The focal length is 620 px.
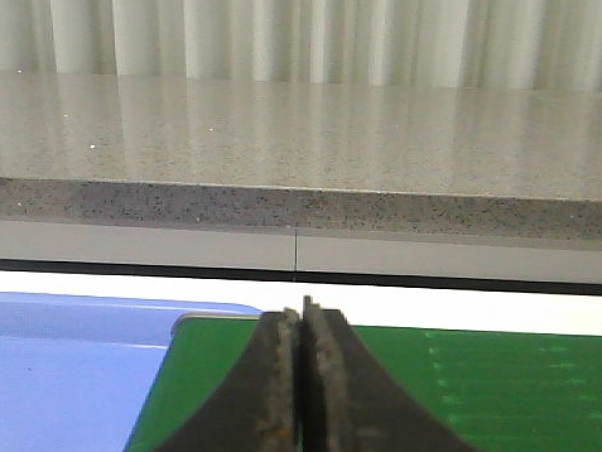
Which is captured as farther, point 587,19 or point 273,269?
point 587,19

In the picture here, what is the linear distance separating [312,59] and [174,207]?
58.2 centimetres

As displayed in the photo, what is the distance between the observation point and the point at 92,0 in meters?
1.073

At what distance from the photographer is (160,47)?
3.615 feet

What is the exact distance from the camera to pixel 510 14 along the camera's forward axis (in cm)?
102.7

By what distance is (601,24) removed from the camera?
102.2cm

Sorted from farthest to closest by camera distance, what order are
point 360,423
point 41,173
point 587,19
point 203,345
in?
point 587,19 > point 41,173 > point 203,345 > point 360,423

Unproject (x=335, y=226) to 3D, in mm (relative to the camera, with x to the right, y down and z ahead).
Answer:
(32, 1, 578)

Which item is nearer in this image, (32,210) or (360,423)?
(360,423)

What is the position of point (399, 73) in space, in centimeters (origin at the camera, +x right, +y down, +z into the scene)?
(17.2, -26.5, 107.4)

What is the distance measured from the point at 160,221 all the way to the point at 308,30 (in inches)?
23.56

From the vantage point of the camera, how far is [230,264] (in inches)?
23.82

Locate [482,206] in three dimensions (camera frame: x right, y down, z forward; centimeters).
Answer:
(16.3, -1.8, 55.8)

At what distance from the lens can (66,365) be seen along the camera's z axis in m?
0.457

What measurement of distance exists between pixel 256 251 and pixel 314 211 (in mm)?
72

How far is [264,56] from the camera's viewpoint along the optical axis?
3.528ft

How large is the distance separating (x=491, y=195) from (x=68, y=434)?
39.1 cm

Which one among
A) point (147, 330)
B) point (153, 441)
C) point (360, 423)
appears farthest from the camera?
point (147, 330)

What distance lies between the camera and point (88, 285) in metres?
0.579

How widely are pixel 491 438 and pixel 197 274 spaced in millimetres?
366

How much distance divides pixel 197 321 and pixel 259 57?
0.773 m

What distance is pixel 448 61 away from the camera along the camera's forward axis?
105.7 centimetres
